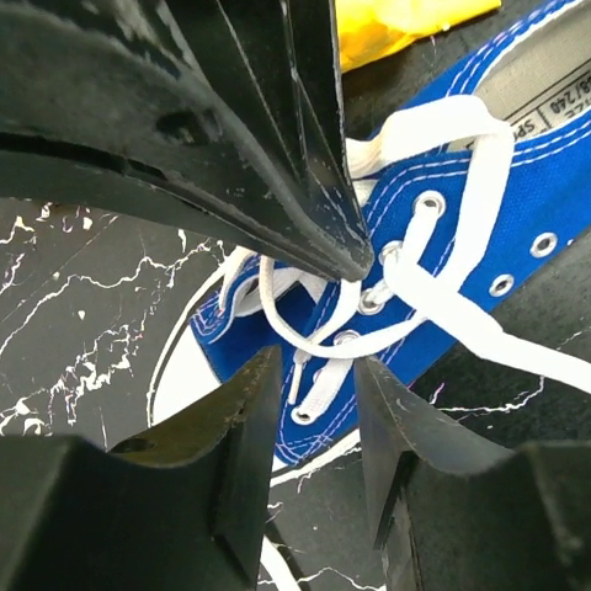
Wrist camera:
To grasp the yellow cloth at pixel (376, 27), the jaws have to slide right.
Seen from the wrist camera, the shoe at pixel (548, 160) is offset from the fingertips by 6.0cm right.
